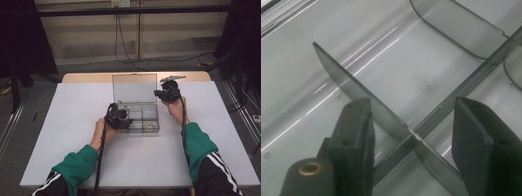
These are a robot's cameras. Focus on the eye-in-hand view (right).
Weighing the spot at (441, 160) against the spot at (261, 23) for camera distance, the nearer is the spot at (441, 160).
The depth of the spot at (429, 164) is 117mm.
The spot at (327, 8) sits 168mm from the camera.
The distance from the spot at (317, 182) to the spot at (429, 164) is 65mm.
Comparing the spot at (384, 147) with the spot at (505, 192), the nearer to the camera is the spot at (505, 192).
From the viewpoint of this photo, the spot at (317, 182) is 61mm away.
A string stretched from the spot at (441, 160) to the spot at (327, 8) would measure 109mm.
